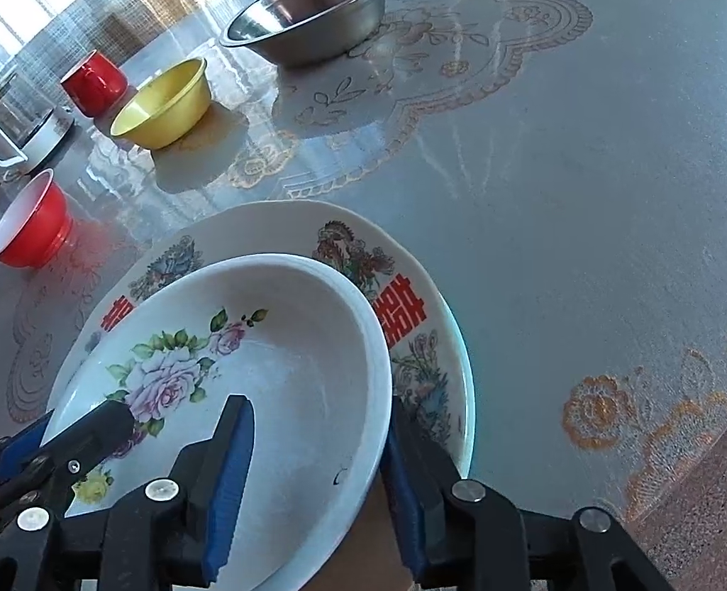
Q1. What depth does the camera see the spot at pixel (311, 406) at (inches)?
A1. 5.6 in

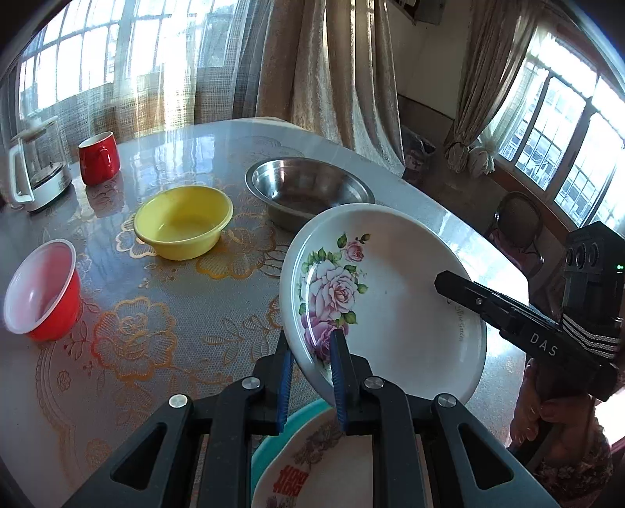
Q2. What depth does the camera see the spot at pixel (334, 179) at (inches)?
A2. 13.3 in

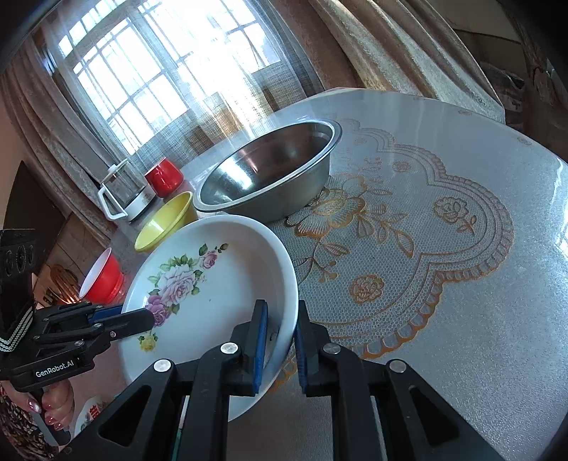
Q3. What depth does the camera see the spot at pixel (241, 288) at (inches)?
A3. 5.6 in

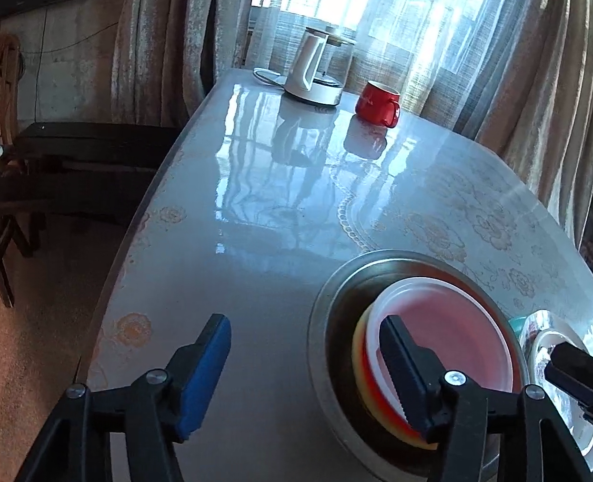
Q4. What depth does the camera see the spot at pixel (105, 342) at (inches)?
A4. 6.2 in

